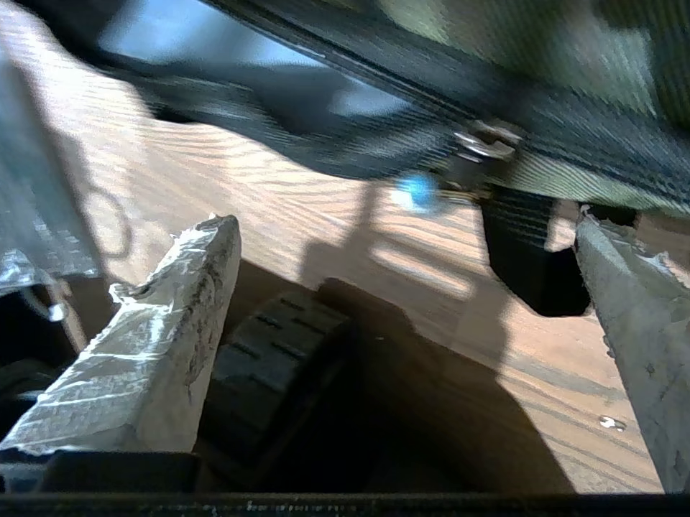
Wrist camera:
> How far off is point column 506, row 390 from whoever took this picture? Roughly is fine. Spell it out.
thirty-three centimetres
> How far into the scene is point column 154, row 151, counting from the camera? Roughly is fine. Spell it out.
forty-one centimetres
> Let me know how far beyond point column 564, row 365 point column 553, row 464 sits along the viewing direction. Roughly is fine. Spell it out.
five centimetres
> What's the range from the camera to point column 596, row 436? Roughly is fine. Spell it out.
thirty-one centimetres
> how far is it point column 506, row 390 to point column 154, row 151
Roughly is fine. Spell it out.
thirty-five centimetres
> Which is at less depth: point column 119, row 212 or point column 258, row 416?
point column 258, row 416
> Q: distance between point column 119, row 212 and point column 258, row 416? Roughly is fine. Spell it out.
thirty-one centimetres
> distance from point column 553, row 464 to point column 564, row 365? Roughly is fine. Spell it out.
ten centimetres
